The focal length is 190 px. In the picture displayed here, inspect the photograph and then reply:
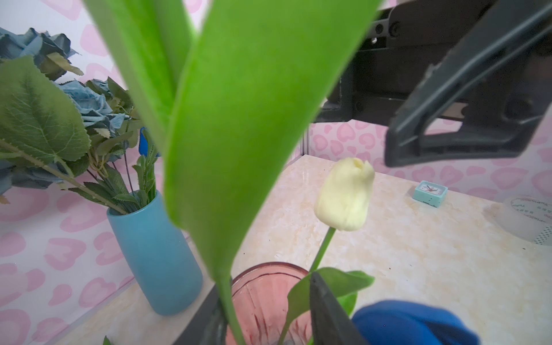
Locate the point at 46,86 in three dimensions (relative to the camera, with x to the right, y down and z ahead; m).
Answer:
(-0.191, -0.069, 0.166)

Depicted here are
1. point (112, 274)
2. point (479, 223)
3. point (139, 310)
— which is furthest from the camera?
point (479, 223)

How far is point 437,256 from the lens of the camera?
0.396 metres

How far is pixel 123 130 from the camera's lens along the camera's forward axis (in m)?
0.262

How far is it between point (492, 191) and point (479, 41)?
0.758 m

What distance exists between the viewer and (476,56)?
0.061m

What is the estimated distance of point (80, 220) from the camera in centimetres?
36.4

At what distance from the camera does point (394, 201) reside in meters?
0.545

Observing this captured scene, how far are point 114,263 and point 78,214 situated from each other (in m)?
0.130

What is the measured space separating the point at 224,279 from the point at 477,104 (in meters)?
0.131

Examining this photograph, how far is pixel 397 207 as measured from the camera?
20.74 inches

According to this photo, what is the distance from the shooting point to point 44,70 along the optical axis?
21.8 cm

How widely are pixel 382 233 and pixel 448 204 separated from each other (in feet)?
0.722

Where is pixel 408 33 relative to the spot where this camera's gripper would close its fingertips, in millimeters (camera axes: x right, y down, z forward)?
(79, -124, 14)

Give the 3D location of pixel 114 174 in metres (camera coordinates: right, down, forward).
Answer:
(-0.229, 0.003, 0.287)

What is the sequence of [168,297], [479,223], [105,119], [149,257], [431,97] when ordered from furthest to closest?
[479,223] → [168,297] → [149,257] → [105,119] → [431,97]

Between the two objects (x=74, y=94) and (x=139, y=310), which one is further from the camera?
(x=139, y=310)

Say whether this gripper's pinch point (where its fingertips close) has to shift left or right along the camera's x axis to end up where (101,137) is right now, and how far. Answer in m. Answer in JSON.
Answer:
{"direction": "left", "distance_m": 0.186}

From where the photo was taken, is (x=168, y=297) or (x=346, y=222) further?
(x=168, y=297)

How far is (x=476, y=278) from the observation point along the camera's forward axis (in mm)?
353

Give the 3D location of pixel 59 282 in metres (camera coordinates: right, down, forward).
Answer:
(-0.390, 0.192, 0.358)

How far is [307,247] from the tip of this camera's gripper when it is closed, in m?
0.387

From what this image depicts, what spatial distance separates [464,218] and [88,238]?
835 mm

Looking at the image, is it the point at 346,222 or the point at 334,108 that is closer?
the point at 346,222

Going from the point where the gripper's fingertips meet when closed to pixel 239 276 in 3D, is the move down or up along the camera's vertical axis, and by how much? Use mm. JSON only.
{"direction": "down", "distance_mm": 40}

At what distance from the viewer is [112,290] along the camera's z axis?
1.404ft

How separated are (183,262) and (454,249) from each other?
54.7 centimetres
